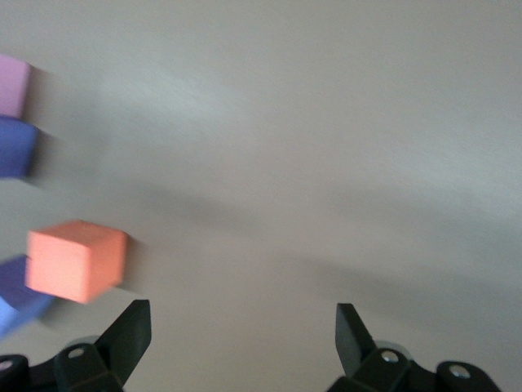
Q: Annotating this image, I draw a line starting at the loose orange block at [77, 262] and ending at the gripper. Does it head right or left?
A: right
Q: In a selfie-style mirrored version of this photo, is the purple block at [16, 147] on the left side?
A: no
